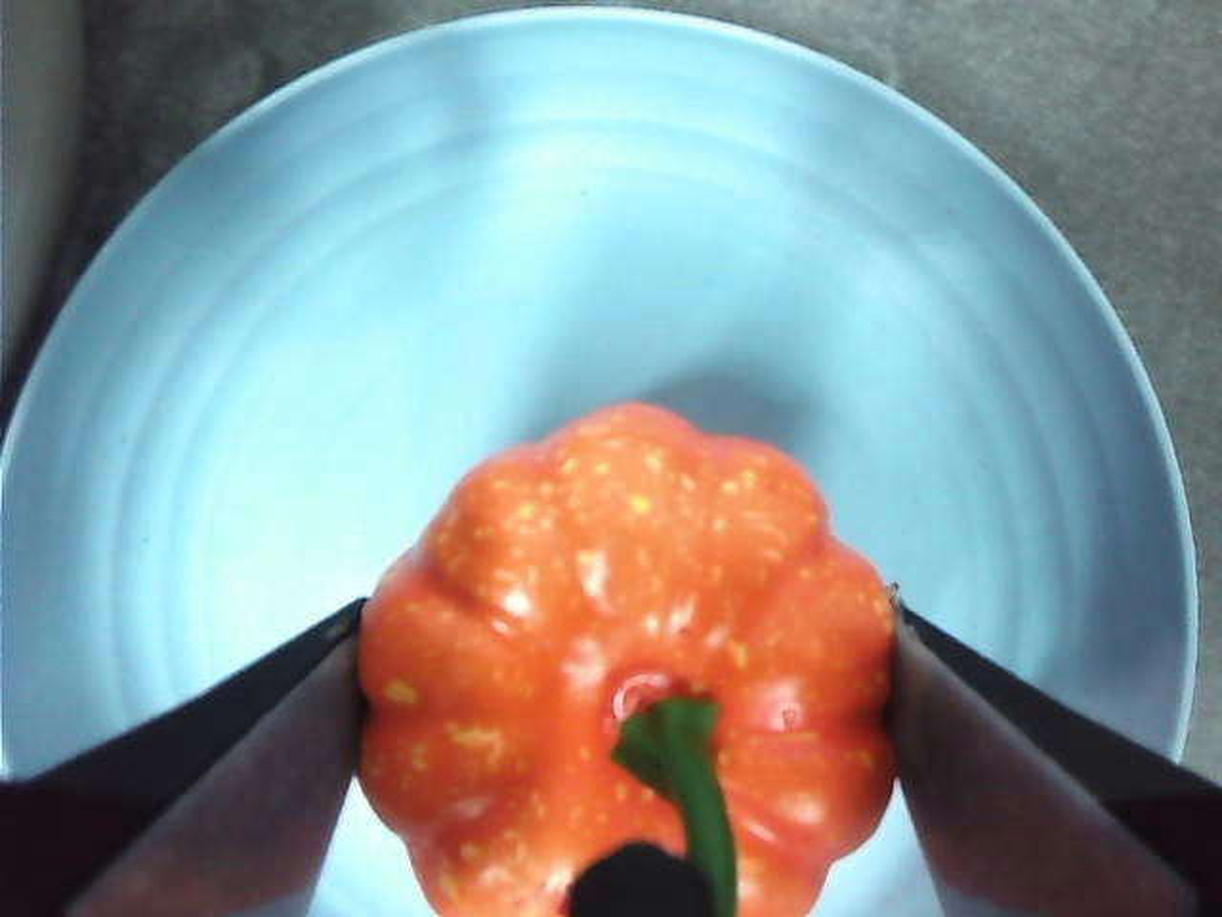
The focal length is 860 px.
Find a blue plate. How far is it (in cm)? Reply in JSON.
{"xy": [287, 287], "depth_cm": 16.3}
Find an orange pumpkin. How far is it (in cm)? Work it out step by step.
Position in the image: (631, 650)
Opposite edges: (359, 660), (888, 660)
Size in pixels = 888 - 359 = 529 px
Real size ≈ 7.0 cm
Distance from the camera = focal length · real size / size in pixels = 860 · 7.0 / 529 = 11.4 cm
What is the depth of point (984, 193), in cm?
14.5
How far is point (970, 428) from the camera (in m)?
0.162
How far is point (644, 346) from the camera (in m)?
0.168
